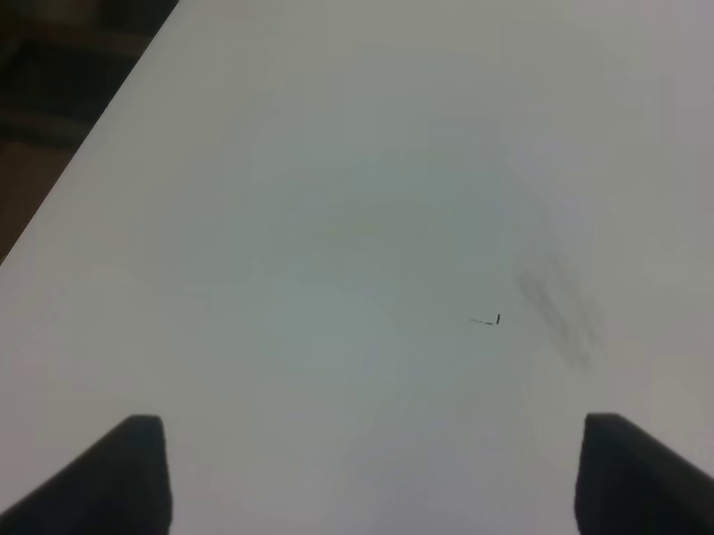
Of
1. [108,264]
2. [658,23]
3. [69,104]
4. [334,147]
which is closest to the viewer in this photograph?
[108,264]

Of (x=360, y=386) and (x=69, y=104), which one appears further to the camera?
(x=69, y=104)

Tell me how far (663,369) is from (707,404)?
1.15 inches

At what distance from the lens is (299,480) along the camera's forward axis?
36.3 centimetres

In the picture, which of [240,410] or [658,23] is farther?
[658,23]

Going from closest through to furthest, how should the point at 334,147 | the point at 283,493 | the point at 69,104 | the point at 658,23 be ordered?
the point at 283,493
the point at 334,147
the point at 658,23
the point at 69,104

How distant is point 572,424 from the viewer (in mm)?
381

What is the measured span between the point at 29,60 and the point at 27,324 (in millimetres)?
958

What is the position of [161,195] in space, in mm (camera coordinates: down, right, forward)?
(-48, -135, 474)

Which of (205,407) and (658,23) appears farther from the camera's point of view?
(658,23)

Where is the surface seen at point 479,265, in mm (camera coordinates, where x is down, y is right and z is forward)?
(1, 80, 439)

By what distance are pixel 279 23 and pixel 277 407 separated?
1.107 ft

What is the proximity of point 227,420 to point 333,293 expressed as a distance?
0.101 m

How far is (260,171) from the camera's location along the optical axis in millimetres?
485

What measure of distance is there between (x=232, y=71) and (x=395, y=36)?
135 millimetres

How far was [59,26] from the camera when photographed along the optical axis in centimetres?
116.8

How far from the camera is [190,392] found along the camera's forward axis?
1.285ft

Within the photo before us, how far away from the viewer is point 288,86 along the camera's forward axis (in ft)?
1.742

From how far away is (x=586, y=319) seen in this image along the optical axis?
417mm

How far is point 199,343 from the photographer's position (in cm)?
40.9

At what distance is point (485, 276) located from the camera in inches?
17.09

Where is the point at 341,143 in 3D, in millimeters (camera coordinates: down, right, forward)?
(-89, -10, 498)

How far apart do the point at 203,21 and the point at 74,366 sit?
31.8 centimetres
